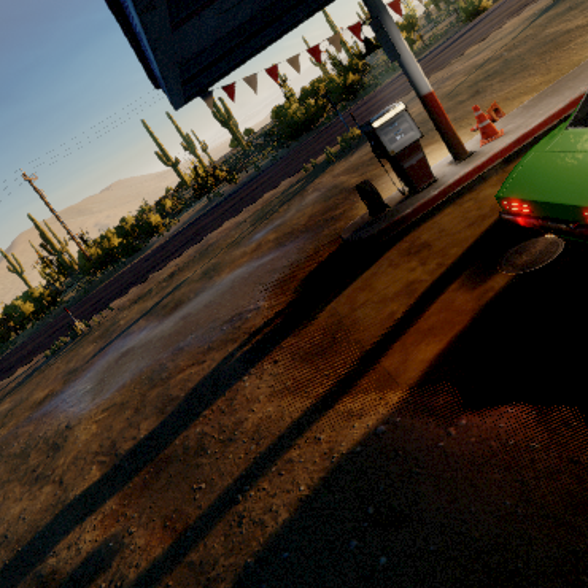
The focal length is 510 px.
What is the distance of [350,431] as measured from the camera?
5.05 m

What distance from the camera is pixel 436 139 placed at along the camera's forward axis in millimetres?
12273

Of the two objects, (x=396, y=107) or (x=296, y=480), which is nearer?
(x=296, y=480)

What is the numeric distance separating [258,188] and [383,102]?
252 inches

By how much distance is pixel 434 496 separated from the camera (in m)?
3.91

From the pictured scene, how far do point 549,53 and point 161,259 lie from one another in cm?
1549

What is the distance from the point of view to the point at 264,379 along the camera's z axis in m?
7.01

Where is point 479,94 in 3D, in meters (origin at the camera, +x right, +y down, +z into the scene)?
(4.81, -5.27, 13.49)

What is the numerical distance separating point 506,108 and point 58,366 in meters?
14.5

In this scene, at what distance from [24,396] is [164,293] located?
526 cm

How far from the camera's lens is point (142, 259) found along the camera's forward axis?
26433 mm

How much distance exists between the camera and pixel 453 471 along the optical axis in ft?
13.2

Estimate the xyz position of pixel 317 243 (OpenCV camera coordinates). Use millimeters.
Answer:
(459, -1102, 10980)

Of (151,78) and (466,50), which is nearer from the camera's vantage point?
(151,78)

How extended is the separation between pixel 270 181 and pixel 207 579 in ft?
60.2

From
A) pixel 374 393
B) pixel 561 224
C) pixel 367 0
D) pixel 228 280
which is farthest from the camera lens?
pixel 228 280

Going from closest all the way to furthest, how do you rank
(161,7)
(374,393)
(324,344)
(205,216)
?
(161,7)
(374,393)
(324,344)
(205,216)

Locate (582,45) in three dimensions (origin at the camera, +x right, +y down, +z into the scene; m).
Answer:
(6.54, -5.72, 11.88)

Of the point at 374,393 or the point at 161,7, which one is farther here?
the point at 374,393

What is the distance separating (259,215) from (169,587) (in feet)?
43.7

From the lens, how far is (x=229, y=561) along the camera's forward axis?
451cm

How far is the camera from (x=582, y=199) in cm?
432

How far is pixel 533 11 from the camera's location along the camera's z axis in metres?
18.4
